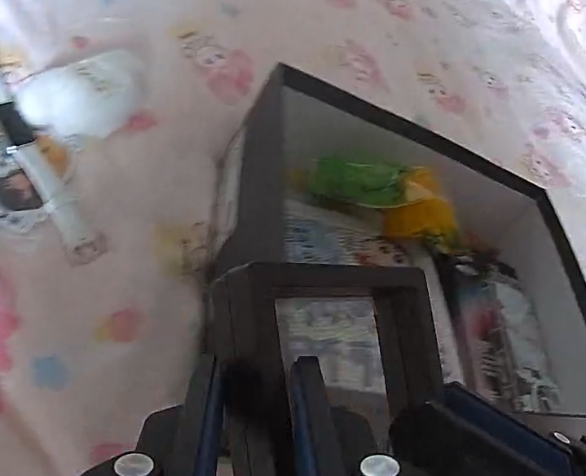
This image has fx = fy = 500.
depth of the dark cardboard box at pixel column 535, row 286
435 millimeters
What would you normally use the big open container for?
Holding or storing things
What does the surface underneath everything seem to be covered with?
It seems to be covered with fabric or a similar soft sheet with a floral print.
Tell me the distance from the viewpoint to pixel column 329, row 24.
595 millimeters
Now find how far pixel column 329, row 24 is from pixel column 557, row 350.
459 millimeters
Is the separation between pixel column 186, row 95 and the camera under 580 millimeters?
Yep
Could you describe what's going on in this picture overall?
A dark-edged open box with a pale interior sits on a pale floral surface, holding green, yellow and other colourful items. A black rectangular frame-like object is in front of it, with dark gripper parts at the bottom edge. A few other things, including a whitish translucent item, lie on the left.
